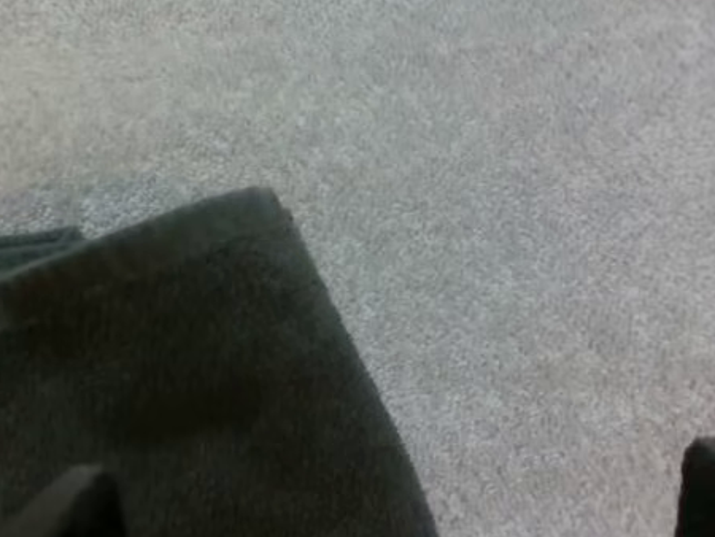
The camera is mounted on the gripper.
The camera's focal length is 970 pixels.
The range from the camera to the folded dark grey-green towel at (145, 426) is 0.275 m.
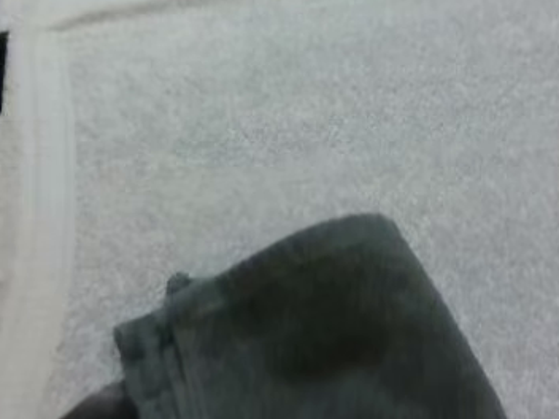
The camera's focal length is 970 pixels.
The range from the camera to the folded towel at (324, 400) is 0.397 m.
